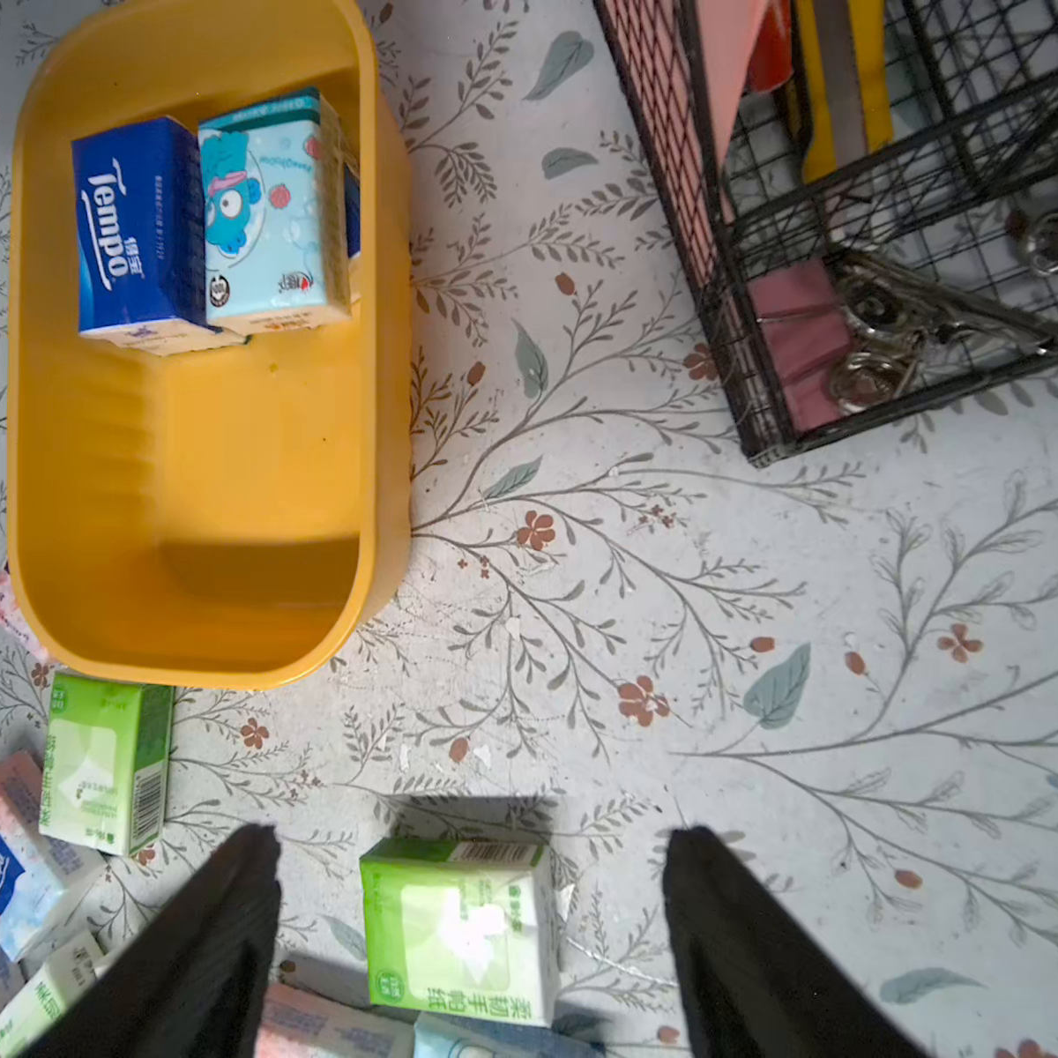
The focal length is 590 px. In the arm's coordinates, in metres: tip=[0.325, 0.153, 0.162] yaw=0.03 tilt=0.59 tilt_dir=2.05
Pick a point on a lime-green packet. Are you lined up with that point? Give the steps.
Lime-green packet: at (454, 925)
Going straight down, the gripper lands at: (589, 675)
Gap right in the image ≈ -0.049 m
Gap up in the image ≈ -0.086 m
Image right, in the arm's axes = (cos(yaw), sin(yaw)) = (cos(0.03), sin(0.03)) = (1.000, 0.030)
Image up, in the arm's axes = (-sin(yaw), cos(yaw)) = (-0.030, 1.000)
Move = gap right × image right + gap up × image up = -0.049 × (1.000, 0.030) + (-0.086) × (-0.030, 1.000) = (-0.046, -0.087) m
Target = tip + move = (0.325, 0.153) + (-0.046, -0.087) = (0.279, 0.066) m
Distance to move = √((-0.046)² + (-0.087)²) = 0.098 m
Lined up (within 0.02 m)? 0.098 ≥ 0.02, so no
